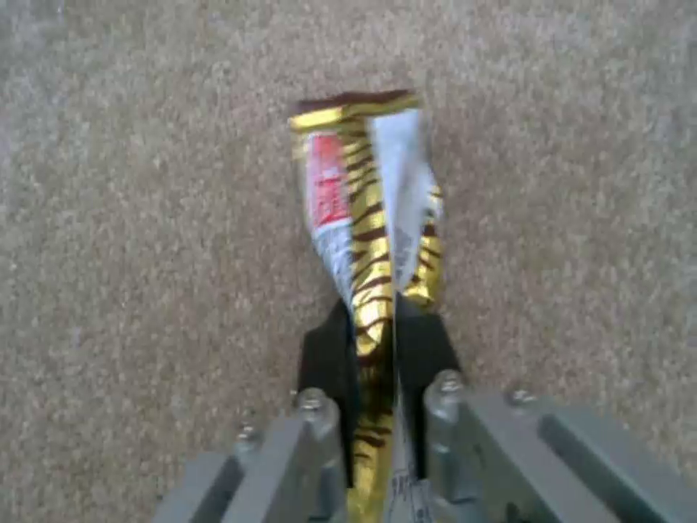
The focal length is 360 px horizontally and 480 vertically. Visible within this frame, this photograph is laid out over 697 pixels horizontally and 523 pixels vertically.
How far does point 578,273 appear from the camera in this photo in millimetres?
123

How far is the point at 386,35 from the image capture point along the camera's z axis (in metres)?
0.152

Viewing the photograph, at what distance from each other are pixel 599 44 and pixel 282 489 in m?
0.170

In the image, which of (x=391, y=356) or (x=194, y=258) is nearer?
(x=391, y=356)

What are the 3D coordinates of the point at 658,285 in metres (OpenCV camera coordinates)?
(0.109, 0.008, 0.123)

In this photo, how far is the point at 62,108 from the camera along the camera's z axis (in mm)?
150

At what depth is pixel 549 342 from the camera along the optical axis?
0.119 m

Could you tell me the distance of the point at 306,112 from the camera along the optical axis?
13.0 centimetres

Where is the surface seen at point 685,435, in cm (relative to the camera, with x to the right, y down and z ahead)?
(10.8, 4.3, 11.3)

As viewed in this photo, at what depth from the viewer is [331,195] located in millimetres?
120

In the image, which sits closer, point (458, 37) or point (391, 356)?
point (391, 356)

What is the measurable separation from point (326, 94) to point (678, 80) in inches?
5.56

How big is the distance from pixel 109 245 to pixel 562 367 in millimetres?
168

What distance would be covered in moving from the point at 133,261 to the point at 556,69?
0.176 metres

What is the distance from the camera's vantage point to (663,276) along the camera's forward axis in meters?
0.124

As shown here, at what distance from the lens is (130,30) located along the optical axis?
15.8 centimetres

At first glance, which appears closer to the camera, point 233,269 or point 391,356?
point 391,356

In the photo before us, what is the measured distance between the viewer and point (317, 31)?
0.154 metres

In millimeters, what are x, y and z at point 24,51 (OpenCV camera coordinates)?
(-142, -68, 156)

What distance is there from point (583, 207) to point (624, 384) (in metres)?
0.047

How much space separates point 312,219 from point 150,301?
0.220ft
